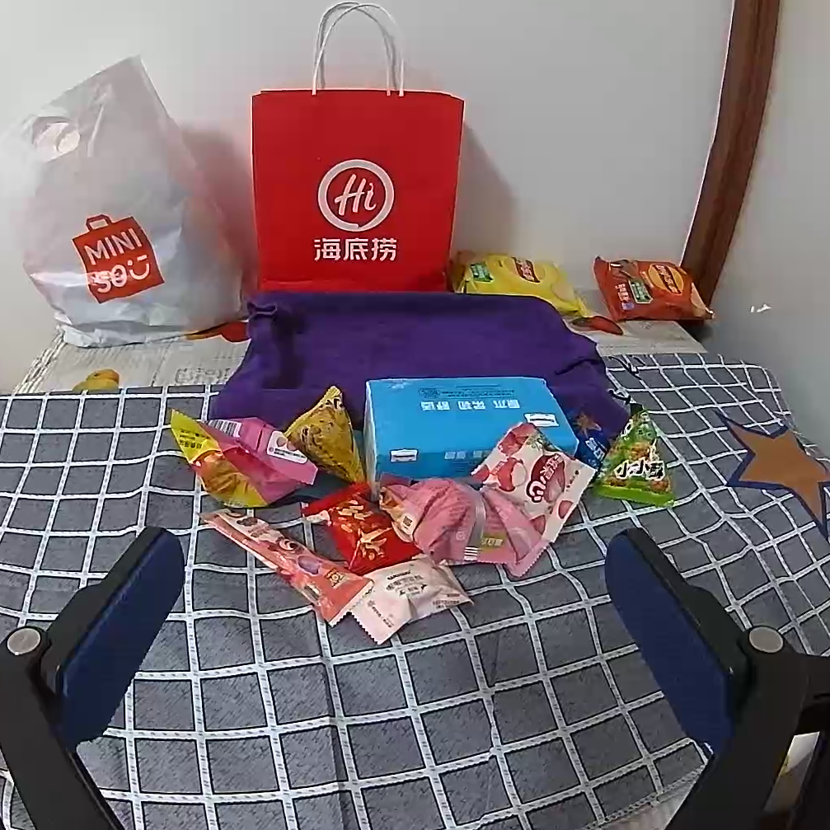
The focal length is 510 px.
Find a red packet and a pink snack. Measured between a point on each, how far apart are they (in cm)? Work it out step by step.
Red packet: at (365, 537), depth ≈ 32.9 cm
Pink snack: at (324, 583), depth ≈ 29.4 cm
Gap across the image ≈ 3.1 cm
Depth gap = 32.9 - 29.4 = 3.5 cm
Straight-line distance = sqrt(gap across the image^2 + depth gap^2) = sqrt(3.1^2 + 3.5^2) = 4.7 cm
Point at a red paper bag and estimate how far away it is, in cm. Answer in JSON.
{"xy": [356, 173], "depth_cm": 52.0}
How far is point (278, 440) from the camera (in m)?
0.34
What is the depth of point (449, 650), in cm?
27.1
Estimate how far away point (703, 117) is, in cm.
60.7
